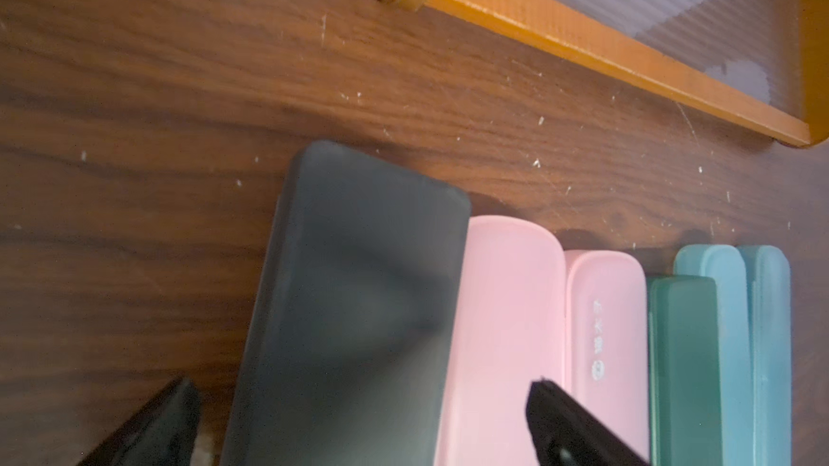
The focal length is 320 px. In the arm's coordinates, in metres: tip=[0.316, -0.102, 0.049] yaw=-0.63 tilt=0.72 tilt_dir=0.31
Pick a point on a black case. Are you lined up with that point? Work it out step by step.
Black case: at (350, 290)
Going straight down, the gripper lands at: (360, 373)
Offset right in the image ≈ -0.003 m
Offset up in the image ≈ 0.024 m
Image right, in the arm's axes = (cos(yaw), sin(yaw)) = (cos(-0.63), sin(-0.63)) = (0.808, -0.589)
Image up, in the arm's axes = (-sin(yaw), cos(yaw)) = (0.589, 0.808)
Move = offset right · image right + offset up · image up = -0.003 · (0.808, -0.589) + 0.024 · (0.589, 0.808) = (0.012, 0.021) m
Goal = tip + move = (0.316, -0.102) + (0.012, 0.021) = (0.328, -0.081) m
Length of the move = √(0.012² + 0.021²) = 0.024 m
Lined up (within 0.02 m)? 0.024 ≥ 0.02, so no
